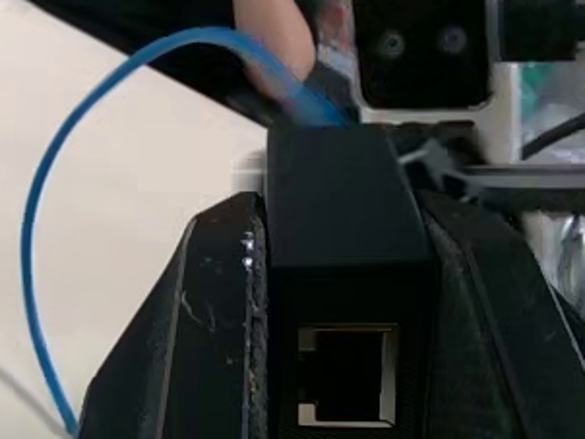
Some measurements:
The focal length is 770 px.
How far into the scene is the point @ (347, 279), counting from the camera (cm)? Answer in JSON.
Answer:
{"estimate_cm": 8.0}
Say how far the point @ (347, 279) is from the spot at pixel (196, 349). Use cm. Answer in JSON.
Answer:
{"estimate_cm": 2.0}
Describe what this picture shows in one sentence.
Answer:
Black gripper fingers hold a black box-shaped object with a square port in its end, with a curved blue cable over a pale surface on the left and part of a person's hand or arm near the top.
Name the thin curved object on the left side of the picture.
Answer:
A blue cable or tube
